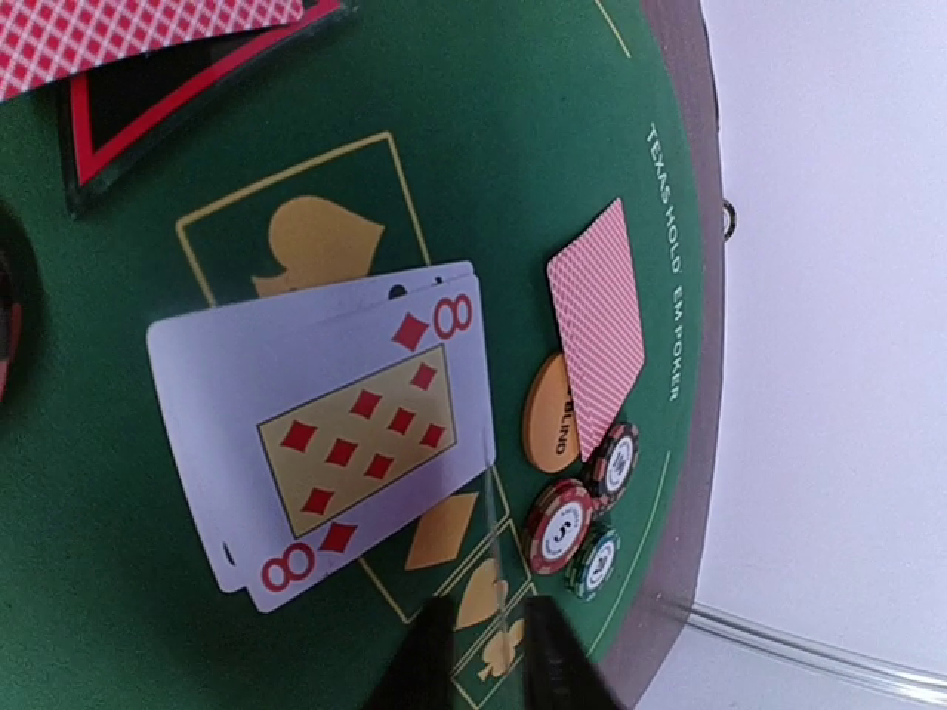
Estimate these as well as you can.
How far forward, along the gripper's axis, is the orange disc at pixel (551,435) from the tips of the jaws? 9.1 centimeters from the fingertips.
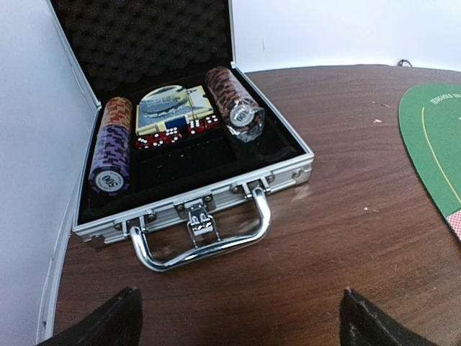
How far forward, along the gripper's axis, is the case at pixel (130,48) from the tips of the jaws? 23.9 centimeters from the fingertips.
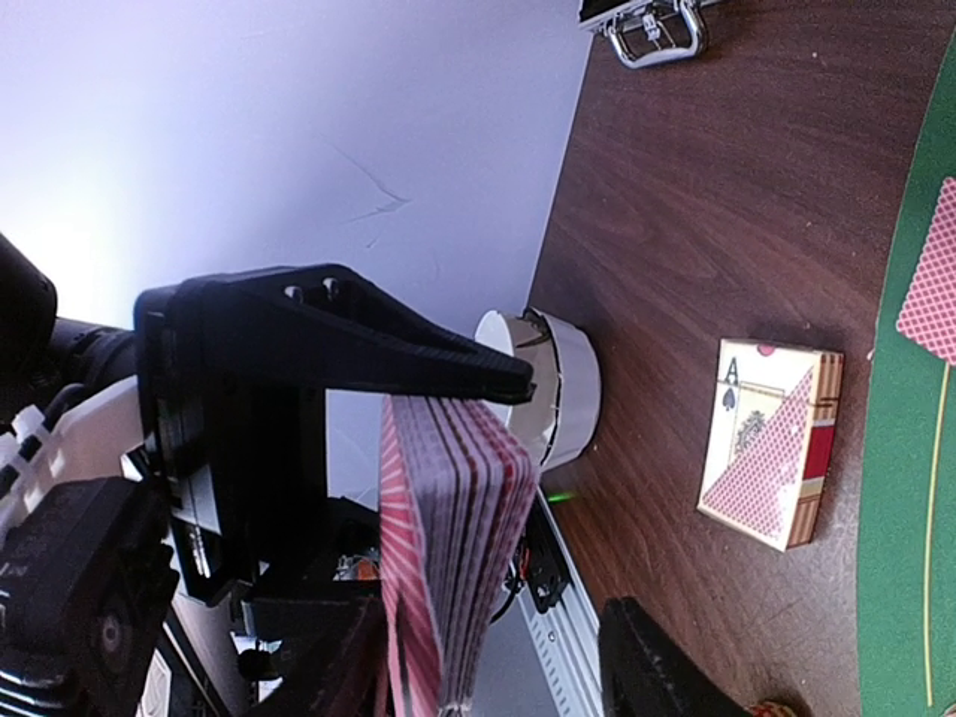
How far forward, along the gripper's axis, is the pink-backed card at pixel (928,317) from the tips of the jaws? 6.9 centimeters from the fingertips.
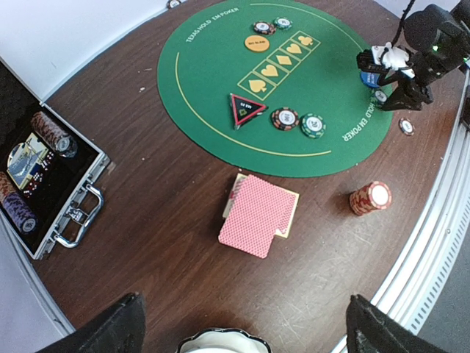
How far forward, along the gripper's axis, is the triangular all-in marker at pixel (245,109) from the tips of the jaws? 33.7 centimeters from the fingertips.
